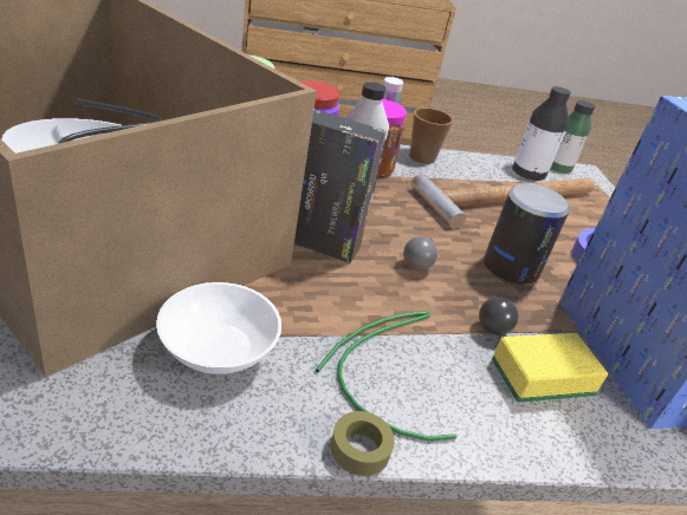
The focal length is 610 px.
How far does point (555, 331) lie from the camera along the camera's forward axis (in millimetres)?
716

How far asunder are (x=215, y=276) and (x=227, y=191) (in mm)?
103

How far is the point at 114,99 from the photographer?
0.88 meters

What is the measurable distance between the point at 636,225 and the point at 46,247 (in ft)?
1.84

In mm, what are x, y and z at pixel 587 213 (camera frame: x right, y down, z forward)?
(381, -70, 968)

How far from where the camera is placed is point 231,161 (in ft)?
1.86

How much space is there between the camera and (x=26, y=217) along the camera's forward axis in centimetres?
44.2

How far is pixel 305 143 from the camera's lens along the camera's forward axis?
2.082ft

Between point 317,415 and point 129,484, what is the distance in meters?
0.17

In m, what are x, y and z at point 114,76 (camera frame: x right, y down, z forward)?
(-0.332, -0.263, 0.862)

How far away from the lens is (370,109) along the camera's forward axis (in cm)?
79.3

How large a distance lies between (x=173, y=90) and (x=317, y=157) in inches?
8.93

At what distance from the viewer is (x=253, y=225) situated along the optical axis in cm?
64.2

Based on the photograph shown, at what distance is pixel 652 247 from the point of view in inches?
24.27

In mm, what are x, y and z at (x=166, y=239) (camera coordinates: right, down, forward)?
(-165, -17, 558)

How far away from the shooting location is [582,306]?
71.9cm
